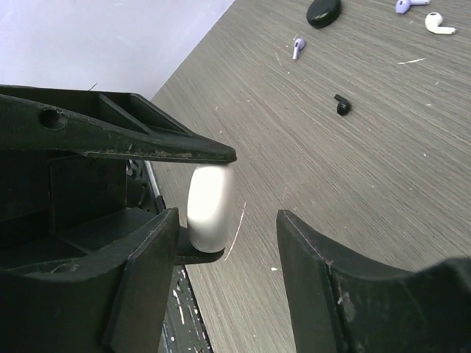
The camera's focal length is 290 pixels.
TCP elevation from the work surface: 18 centimeters
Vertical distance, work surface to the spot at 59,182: 24 centimeters
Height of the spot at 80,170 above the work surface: 23 centimeters
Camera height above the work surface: 29 centimeters
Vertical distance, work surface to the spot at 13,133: 27 centimeters
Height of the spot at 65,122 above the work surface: 26 centimeters
